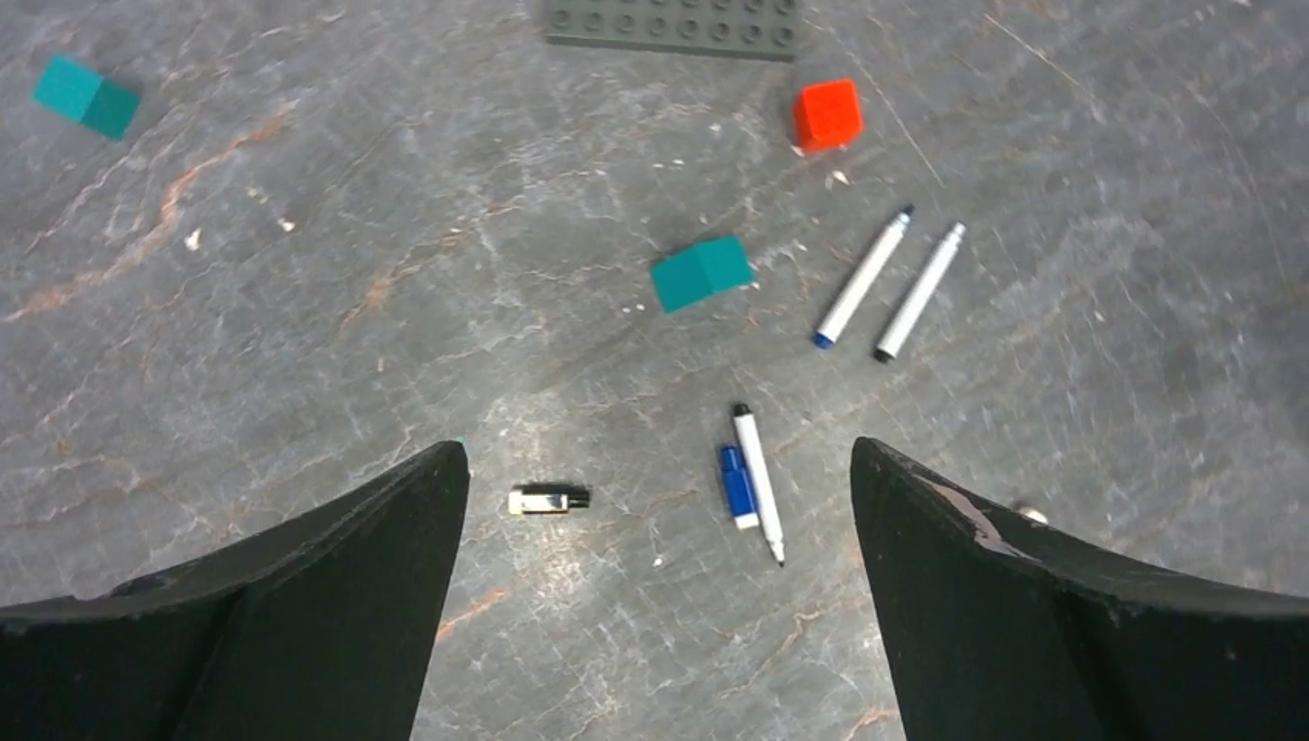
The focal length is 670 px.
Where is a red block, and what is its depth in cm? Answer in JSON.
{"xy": [829, 122], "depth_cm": 32.1}
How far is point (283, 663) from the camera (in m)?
0.076
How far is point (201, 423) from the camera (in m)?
0.336
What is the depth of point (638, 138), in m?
0.342
